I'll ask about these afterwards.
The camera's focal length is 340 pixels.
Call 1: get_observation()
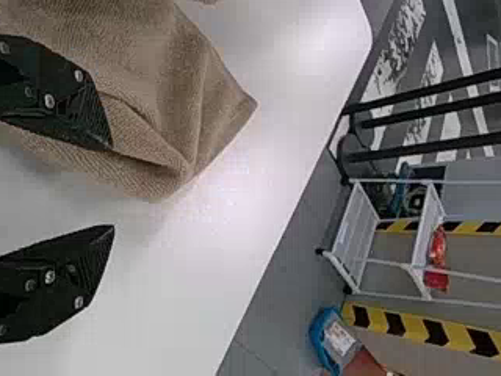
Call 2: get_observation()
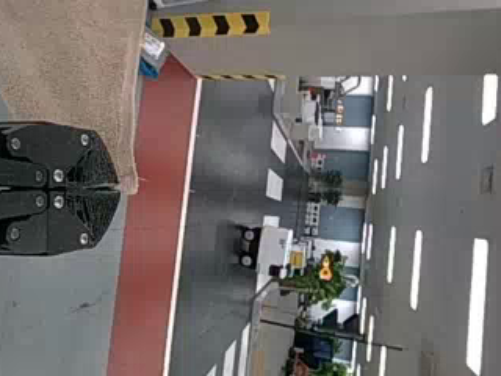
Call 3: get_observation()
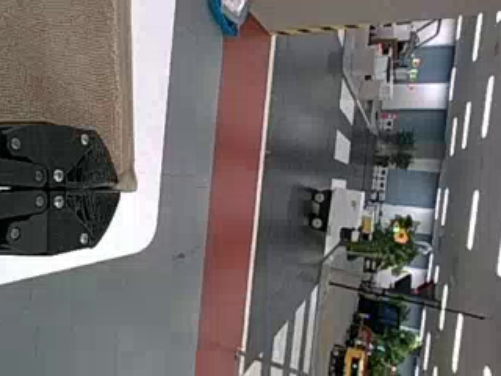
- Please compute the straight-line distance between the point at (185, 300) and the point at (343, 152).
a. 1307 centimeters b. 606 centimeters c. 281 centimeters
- b
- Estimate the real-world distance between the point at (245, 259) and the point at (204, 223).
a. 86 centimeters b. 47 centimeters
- a
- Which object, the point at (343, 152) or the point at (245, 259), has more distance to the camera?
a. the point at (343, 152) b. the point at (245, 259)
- a
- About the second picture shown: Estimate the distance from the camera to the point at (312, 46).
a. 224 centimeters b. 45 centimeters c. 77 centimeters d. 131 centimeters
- a
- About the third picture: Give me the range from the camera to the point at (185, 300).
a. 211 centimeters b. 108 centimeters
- a
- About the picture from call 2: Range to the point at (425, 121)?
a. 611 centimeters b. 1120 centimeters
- a
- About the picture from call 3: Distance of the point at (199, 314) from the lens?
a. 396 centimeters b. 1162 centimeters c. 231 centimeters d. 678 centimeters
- c
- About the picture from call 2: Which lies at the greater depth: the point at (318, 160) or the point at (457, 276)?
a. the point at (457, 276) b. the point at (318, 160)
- b
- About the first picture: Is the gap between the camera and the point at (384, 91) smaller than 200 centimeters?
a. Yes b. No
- b
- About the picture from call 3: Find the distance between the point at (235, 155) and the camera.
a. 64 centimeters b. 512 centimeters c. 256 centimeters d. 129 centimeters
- c
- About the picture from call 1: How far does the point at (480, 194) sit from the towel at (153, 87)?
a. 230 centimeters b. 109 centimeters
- a
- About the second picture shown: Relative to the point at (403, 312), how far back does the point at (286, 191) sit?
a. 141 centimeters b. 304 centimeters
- b
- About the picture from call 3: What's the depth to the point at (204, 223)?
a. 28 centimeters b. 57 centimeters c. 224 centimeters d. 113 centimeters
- c
